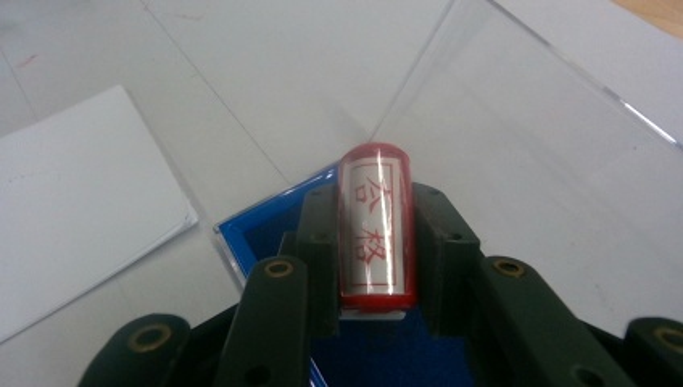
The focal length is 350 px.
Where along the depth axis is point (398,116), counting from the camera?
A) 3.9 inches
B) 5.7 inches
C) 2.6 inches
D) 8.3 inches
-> D
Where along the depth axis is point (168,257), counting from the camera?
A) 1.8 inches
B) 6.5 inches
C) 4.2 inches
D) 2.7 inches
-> B
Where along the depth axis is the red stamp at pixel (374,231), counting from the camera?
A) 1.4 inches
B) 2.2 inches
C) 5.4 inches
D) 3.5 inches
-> D
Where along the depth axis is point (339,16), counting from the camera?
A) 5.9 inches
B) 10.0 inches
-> B
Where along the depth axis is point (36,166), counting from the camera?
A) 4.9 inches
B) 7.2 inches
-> B
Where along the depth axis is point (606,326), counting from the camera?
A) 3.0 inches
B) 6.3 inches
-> B
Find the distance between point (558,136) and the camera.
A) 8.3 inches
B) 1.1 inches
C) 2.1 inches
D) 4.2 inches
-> A
